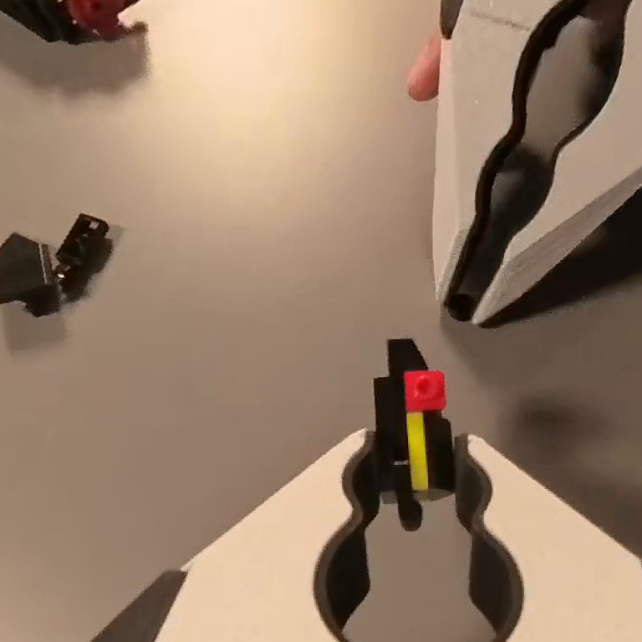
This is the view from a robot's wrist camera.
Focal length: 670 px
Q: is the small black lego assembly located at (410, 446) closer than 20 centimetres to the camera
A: yes
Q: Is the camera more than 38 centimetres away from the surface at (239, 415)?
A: no
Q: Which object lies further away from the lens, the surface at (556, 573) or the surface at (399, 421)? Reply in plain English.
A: That's the surface at (399, 421).
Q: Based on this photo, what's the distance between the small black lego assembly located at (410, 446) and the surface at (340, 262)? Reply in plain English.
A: Estimated: 9.6 centimetres.
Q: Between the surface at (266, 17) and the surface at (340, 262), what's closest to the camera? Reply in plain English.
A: The surface at (340, 262) is the nearer one.
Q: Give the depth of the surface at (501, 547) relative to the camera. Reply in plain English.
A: Roughly 9.2 centimetres from the viewpoint.
